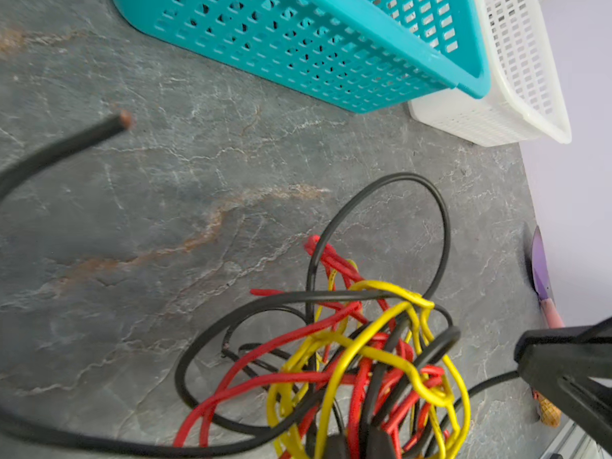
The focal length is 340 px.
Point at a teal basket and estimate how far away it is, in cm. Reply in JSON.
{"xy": [254, 24], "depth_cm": 17.9}
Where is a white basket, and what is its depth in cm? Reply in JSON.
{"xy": [522, 110], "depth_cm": 30.9}
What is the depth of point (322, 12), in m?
0.171
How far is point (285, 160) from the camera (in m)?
0.246
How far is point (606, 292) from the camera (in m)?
0.608
